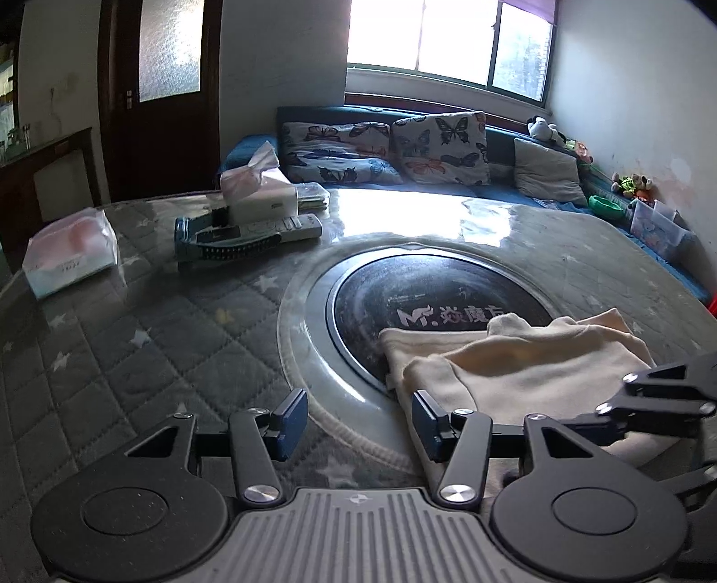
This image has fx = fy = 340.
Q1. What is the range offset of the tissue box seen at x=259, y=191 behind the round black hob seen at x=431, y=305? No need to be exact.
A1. 0.07 m

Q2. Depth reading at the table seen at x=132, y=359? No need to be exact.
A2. 0.22 m

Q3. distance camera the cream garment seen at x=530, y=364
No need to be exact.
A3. 0.24 m

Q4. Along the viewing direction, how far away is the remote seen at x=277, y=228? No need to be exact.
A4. 0.38 m

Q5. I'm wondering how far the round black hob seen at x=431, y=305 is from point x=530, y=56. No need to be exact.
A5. 3.48 m

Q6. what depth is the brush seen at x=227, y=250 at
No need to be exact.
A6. 0.34 m

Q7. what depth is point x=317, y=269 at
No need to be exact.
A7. 0.35 m

